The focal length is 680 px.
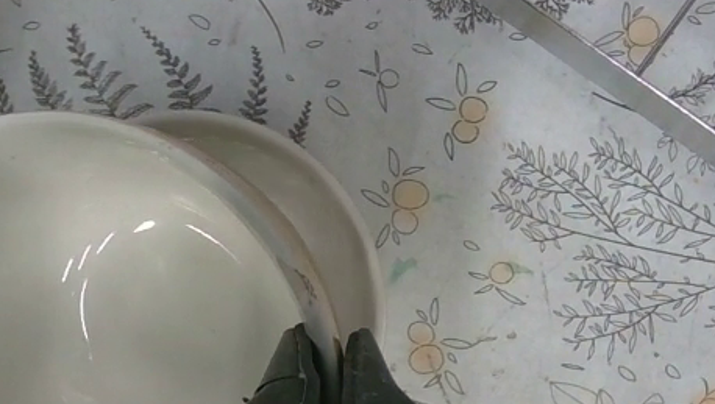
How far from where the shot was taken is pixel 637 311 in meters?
0.237

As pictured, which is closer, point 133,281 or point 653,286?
point 133,281

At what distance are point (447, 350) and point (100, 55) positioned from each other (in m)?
0.170

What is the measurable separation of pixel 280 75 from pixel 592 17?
10.9 cm

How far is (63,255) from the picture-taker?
177 mm

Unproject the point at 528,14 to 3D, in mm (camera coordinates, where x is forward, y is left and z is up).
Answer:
(237, -58, 63)

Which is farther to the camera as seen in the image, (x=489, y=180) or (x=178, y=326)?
(x=489, y=180)

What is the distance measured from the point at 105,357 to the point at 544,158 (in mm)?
158

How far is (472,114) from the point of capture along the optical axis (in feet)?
0.791

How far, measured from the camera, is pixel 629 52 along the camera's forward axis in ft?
0.767

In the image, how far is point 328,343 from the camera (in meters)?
0.127

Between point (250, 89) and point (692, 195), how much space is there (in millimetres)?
159

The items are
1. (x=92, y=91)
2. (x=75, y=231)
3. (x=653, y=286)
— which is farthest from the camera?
(x=92, y=91)

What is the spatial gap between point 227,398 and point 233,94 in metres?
0.116

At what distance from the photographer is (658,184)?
23.5 cm

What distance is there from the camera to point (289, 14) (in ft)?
0.811

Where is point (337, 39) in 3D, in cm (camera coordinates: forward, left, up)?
(24.5, 0.7, 5.7)

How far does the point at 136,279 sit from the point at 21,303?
0.100 feet

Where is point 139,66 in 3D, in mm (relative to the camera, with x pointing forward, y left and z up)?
(255, 82, 50)

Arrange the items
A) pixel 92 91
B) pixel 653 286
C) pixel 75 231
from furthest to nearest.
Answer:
pixel 92 91 → pixel 653 286 → pixel 75 231

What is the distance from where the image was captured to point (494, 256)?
242 mm

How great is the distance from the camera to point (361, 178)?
0.810ft
